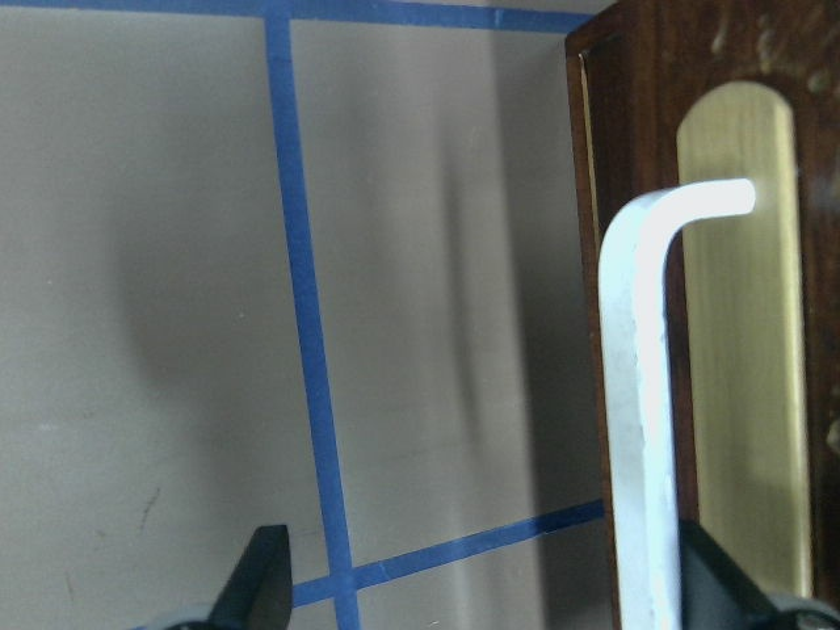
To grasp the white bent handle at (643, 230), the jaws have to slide right.
